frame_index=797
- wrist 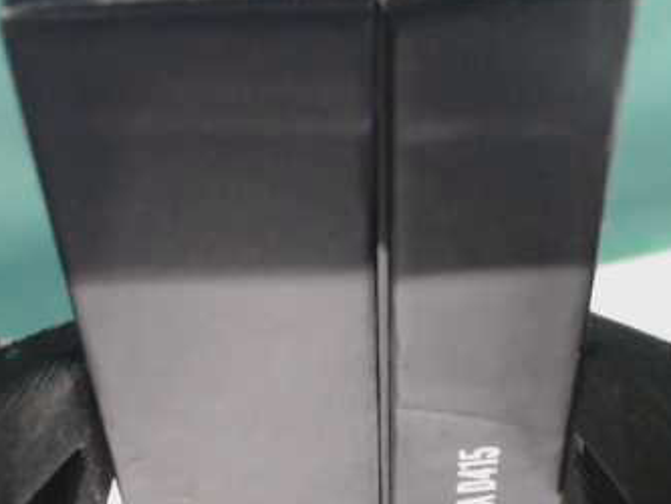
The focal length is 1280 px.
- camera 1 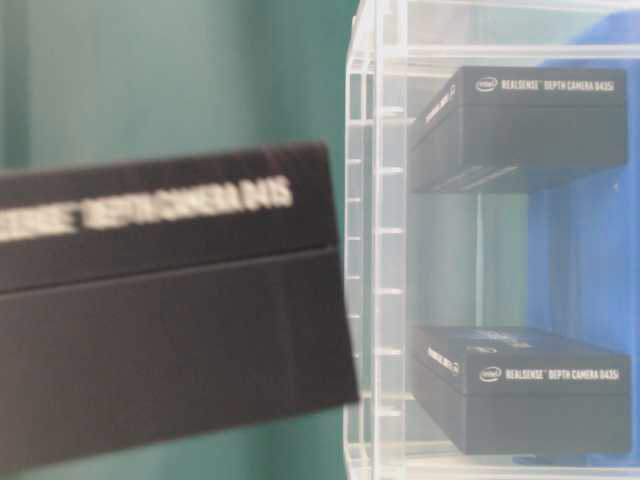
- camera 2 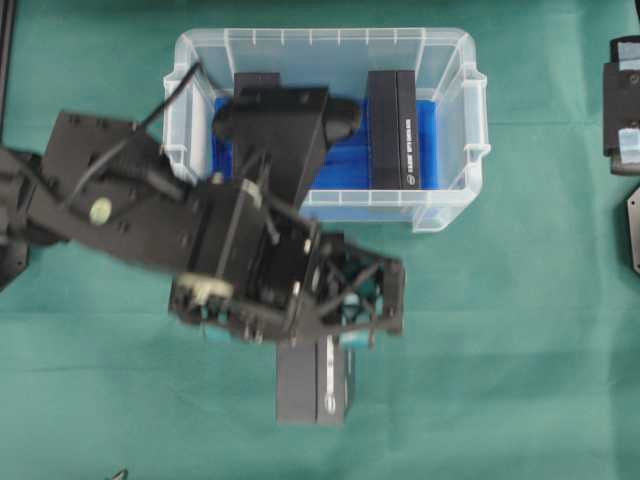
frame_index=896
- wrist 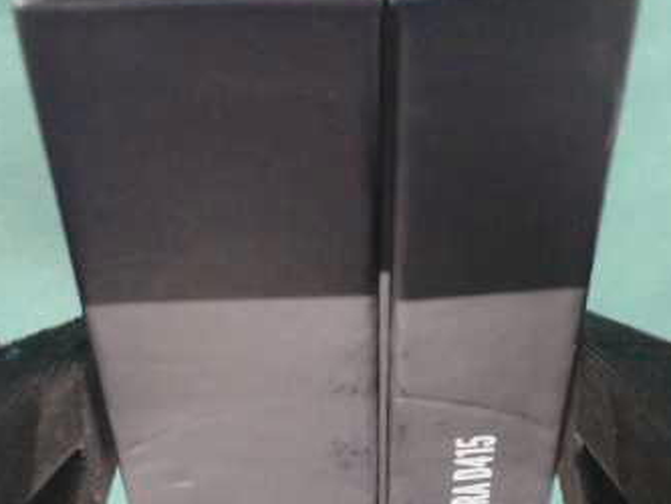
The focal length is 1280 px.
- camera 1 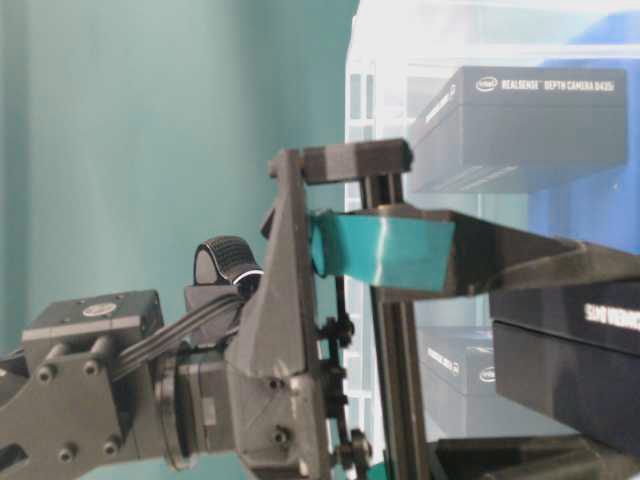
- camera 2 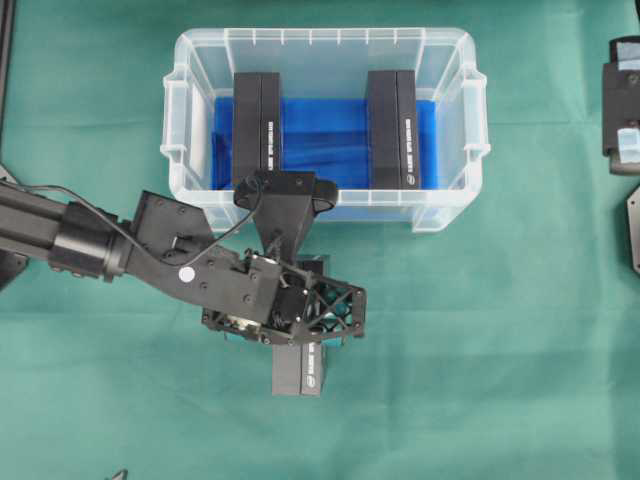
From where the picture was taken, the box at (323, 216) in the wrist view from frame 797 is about 11.8 cm away.
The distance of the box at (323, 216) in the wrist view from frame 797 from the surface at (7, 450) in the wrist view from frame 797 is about 3.7 cm.
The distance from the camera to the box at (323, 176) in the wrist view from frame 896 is 11.5 cm.
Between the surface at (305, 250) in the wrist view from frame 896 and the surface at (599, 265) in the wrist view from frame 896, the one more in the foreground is the surface at (305, 250) in the wrist view from frame 896.
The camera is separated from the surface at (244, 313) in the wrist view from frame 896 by 12.6 cm.
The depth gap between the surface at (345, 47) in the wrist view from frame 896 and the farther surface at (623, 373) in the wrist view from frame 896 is 2.2 cm.
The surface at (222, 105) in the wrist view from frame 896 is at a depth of 11.0 cm.
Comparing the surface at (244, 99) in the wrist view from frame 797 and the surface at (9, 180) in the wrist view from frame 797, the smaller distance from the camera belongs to the surface at (244, 99) in the wrist view from frame 797.
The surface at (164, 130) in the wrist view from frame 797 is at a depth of 11.1 cm.
